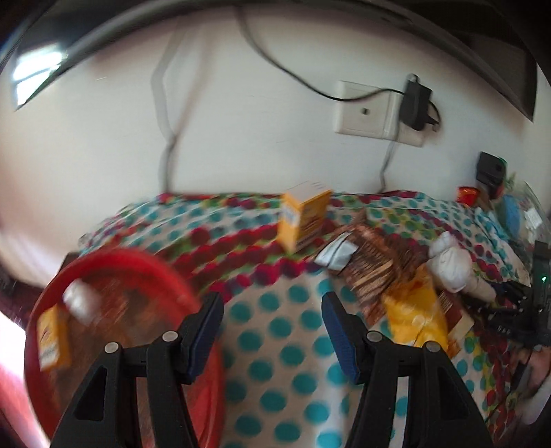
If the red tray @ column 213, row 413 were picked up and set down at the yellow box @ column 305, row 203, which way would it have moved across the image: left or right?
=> right
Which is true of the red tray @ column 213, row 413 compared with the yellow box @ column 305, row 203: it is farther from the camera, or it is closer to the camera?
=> closer
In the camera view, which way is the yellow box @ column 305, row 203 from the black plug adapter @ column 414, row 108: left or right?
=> left
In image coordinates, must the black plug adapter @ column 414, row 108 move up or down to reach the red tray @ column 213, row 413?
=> down
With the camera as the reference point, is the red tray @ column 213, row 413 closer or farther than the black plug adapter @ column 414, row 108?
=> closer
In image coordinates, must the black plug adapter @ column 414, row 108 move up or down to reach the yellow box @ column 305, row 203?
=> down
